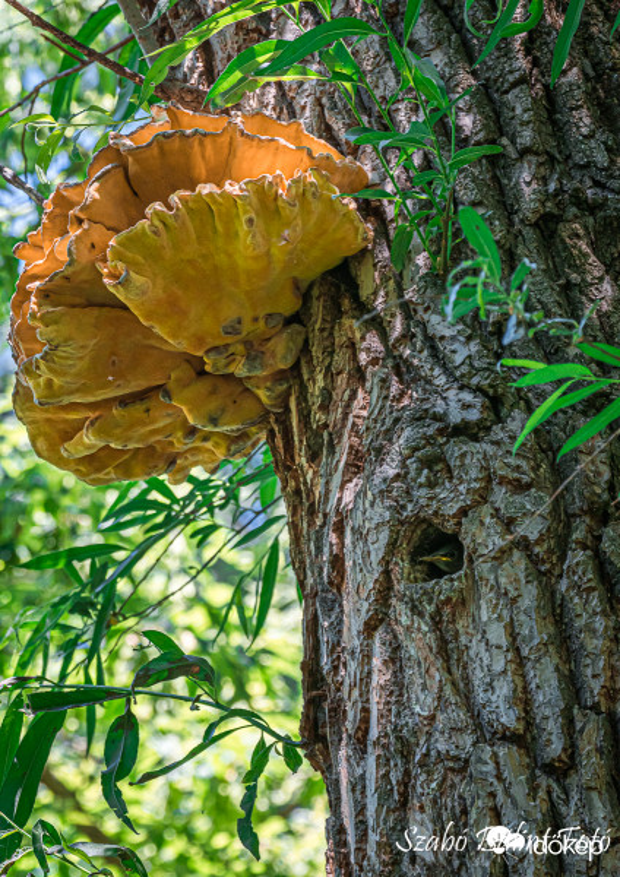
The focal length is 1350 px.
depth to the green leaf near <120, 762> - 94.8 centimetres.
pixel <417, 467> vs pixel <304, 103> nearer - Pixel <417, 467>.
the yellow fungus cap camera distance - 86.9 centimetres.
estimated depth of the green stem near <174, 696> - 96.0 centimetres.
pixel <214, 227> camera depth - 84.0 centimetres.
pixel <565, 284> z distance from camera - 85.9 centimetres.
